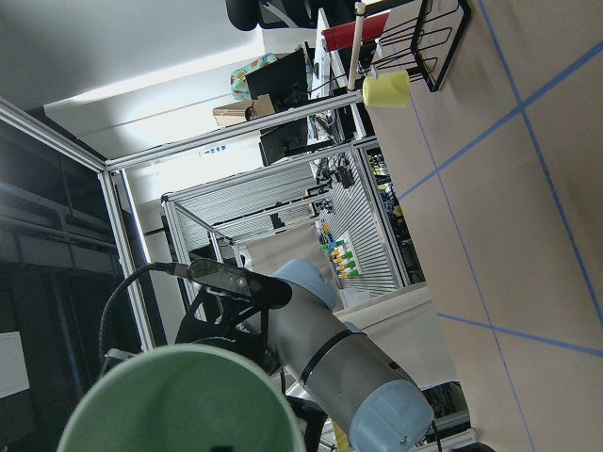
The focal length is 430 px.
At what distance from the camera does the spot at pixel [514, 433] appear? About 109.8 centimeters.
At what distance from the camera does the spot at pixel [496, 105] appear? About 74.9 centimeters.
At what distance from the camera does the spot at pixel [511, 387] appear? About 104.1 centimeters.
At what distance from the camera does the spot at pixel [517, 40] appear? About 64.5 centimeters.
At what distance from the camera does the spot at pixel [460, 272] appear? About 114.7 centimeters.
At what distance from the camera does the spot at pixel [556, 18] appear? About 55.6 centimeters.
